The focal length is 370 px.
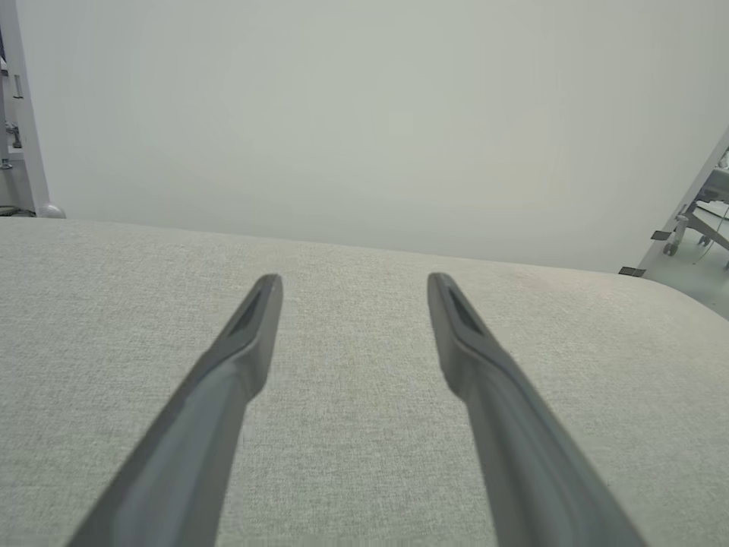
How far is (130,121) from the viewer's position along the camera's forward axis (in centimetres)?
55.8

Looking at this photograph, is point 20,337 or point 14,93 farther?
point 14,93

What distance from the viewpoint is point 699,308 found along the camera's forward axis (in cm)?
57.0

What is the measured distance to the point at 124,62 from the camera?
0.51 meters

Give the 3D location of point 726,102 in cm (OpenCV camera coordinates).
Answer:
(63.6, -30.1, 64.7)

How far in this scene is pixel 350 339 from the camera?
1.006ft

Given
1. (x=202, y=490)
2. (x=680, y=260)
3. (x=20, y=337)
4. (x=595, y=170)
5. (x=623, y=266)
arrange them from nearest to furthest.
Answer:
(x=202, y=490)
(x=20, y=337)
(x=595, y=170)
(x=623, y=266)
(x=680, y=260)

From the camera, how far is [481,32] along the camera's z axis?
1.798 feet

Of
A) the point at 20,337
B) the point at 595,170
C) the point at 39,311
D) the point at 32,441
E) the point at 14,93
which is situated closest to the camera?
the point at 32,441

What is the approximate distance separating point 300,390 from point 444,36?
1.803 feet

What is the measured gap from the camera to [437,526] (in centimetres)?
20.4

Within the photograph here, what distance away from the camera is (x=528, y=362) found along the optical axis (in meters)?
0.34

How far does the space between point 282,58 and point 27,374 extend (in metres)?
0.51

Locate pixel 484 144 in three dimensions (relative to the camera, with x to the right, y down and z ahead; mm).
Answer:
(208, -224, 647)

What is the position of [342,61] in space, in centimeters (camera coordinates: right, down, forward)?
(-3.4, -32.2, 54.8)

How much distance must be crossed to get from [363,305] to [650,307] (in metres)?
0.42

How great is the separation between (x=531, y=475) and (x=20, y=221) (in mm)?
528

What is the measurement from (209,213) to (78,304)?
41.5 centimetres

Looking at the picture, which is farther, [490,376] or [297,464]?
[297,464]

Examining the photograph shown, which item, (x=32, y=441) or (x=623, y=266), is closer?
(x=32, y=441)

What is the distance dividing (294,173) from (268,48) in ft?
0.64

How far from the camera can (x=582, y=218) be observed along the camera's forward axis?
0.75 metres

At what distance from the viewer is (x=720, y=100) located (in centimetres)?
64.6
